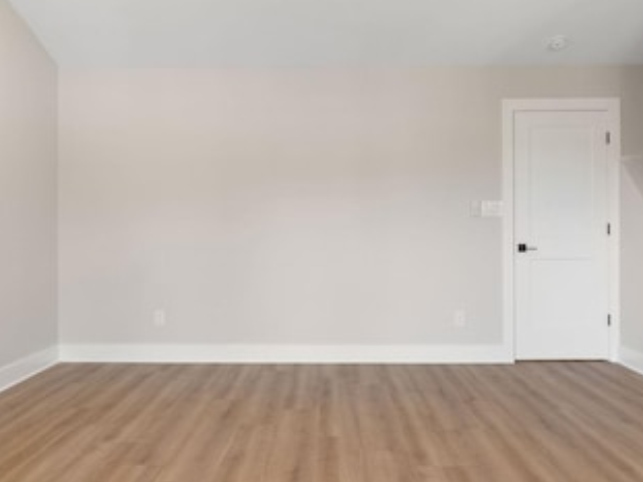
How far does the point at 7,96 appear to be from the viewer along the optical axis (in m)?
3.59

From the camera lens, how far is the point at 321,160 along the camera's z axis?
4272 mm

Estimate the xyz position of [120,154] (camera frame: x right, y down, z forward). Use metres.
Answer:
(-1.71, -0.75, 4.30)

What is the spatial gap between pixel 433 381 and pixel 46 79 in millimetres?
3871

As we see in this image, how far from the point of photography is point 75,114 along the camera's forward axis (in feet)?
14.0

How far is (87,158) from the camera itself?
169 inches

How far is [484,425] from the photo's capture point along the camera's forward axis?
2883mm

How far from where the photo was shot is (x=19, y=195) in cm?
376

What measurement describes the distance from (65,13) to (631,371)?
5.06 m

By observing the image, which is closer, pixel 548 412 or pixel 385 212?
pixel 548 412

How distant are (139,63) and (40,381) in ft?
8.59

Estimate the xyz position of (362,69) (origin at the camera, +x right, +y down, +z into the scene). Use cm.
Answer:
(35, -146, 422)

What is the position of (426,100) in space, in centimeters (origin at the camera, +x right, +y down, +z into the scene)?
(89, -120, 423)

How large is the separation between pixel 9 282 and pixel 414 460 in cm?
304

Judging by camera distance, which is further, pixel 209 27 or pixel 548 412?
pixel 209 27

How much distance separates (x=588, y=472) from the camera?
2299mm

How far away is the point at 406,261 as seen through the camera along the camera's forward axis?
14.0 ft

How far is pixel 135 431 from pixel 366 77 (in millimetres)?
3147

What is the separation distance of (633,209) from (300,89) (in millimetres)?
2898

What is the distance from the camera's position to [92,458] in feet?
8.17

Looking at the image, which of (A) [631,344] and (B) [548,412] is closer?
(B) [548,412]
